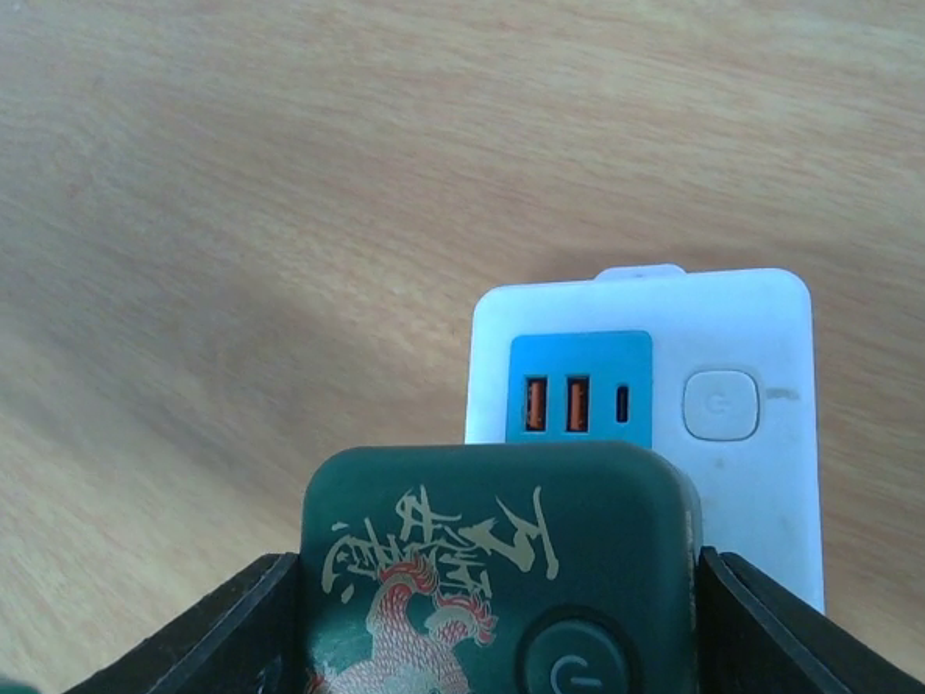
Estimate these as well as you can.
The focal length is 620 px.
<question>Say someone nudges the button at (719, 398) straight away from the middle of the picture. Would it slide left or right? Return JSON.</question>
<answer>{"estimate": "right"}</answer>
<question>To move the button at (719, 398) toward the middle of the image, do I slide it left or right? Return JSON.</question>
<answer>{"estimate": "left"}</answer>
